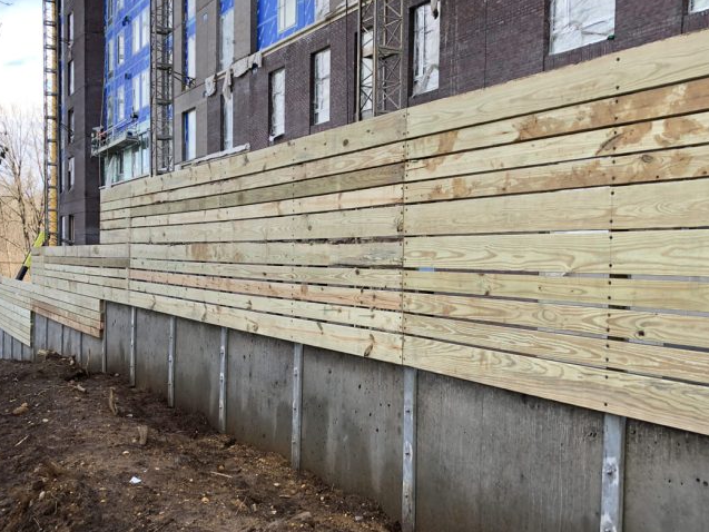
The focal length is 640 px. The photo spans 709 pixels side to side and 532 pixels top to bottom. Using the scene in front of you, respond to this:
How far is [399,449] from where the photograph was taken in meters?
4.38

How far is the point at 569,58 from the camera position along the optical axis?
39.2 ft

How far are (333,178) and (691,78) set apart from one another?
2.79m

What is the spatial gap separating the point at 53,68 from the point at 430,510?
1692 inches

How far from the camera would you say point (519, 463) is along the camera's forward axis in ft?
11.7

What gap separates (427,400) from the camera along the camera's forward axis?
4.18 meters

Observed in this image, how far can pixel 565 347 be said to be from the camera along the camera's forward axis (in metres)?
3.32

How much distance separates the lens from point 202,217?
23.1 feet

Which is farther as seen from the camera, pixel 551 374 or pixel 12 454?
pixel 12 454

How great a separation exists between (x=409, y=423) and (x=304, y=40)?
16530 mm

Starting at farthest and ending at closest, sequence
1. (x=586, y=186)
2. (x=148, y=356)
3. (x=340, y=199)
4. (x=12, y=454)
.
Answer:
(x=148, y=356), (x=12, y=454), (x=340, y=199), (x=586, y=186)

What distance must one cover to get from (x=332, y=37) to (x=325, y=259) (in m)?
14.1

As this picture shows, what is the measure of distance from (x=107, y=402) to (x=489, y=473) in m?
5.44

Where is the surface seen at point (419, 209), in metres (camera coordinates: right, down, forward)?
(0.43, -0.37, 4.30)

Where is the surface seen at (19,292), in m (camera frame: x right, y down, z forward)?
(-7.96, 0.63, 14.82)

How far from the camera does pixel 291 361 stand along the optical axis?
560 centimetres

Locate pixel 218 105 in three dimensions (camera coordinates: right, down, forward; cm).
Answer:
(-485, -570, 2283)

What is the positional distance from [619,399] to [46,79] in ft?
145

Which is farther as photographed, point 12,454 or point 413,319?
point 12,454

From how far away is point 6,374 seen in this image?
1014cm

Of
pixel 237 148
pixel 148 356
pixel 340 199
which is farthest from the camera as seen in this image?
pixel 237 148

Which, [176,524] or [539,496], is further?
[176,524]

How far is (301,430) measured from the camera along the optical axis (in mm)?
5394
